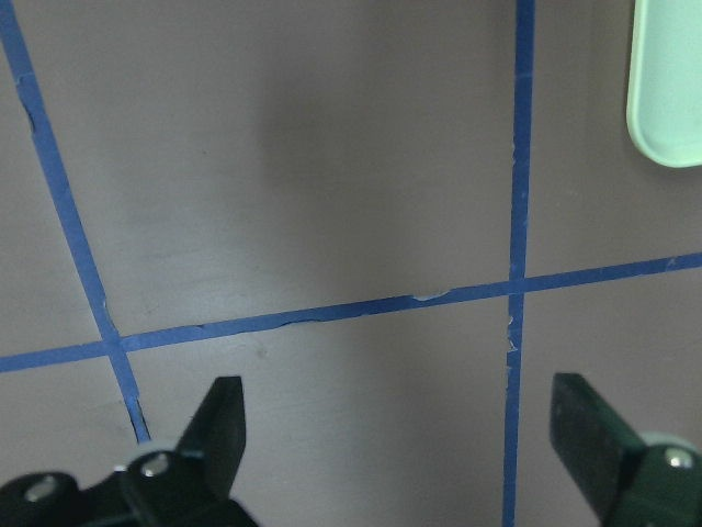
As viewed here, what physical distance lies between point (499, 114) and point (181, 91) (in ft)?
0.528

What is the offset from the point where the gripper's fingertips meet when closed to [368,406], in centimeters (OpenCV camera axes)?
(-0.6, 5.5, 17.1)

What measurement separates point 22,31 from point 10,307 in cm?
14.2

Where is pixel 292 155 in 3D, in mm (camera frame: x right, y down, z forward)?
(-35, -55, 264)

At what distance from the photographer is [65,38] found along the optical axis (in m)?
0.232

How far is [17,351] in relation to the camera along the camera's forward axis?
286mm

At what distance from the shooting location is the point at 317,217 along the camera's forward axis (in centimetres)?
27.9

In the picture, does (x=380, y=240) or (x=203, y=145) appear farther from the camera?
(x=380, y=240)

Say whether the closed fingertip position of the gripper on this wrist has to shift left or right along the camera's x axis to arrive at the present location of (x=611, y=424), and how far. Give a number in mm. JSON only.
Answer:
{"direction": "right", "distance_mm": 44}

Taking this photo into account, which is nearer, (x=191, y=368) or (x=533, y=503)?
(x=191, y=368)

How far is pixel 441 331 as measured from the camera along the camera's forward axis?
1.036ft

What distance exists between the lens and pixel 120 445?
1.045 feet

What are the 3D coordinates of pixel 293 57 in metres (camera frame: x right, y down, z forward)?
(-0.032, -0.098, 0.247)

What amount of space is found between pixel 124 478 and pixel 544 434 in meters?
0.326

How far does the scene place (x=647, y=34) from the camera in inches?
10.30

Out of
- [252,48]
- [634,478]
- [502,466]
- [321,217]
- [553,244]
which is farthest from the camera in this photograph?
[502,466]

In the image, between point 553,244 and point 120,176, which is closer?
point 120,176

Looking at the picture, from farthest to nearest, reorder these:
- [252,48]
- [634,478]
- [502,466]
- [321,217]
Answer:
[502,466]
[321,217]
[252,48]
[634,478]

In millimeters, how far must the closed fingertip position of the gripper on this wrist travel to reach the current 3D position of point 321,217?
139

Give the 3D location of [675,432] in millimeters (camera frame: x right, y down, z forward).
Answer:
(232, 125, 375)

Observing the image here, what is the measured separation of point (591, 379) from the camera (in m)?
0.346

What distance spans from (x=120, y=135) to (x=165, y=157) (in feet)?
0.074

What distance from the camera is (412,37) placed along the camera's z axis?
0.250 meters

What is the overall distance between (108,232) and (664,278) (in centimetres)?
32.9

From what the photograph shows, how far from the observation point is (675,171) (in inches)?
11.63

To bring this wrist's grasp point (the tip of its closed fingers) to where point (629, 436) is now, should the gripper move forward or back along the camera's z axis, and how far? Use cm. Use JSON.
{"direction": "back", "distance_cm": 5.0}

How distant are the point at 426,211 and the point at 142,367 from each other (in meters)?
0.188
